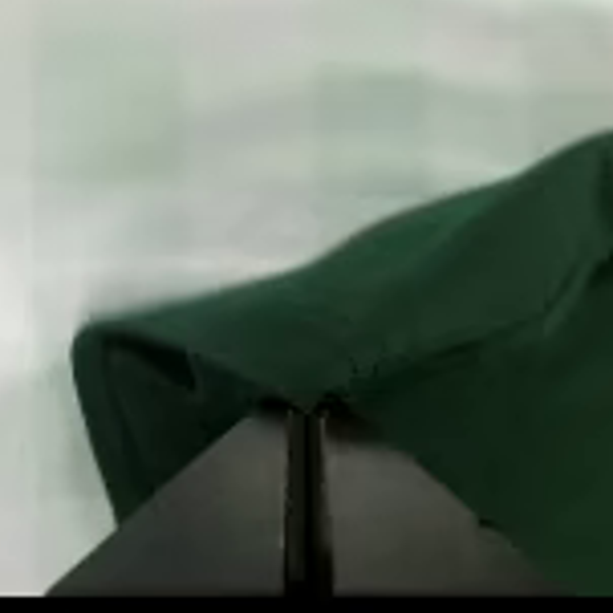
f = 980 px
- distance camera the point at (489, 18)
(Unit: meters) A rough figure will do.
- roughly 0.31 m
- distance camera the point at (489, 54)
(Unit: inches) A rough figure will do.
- roughly 12 in
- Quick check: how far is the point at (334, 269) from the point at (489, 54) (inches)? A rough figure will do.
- roughly 4 in
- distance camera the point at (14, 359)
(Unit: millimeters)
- roughly 234 mm
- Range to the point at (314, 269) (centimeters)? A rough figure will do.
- roughly 27 cm
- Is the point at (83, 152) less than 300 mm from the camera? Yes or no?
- yes
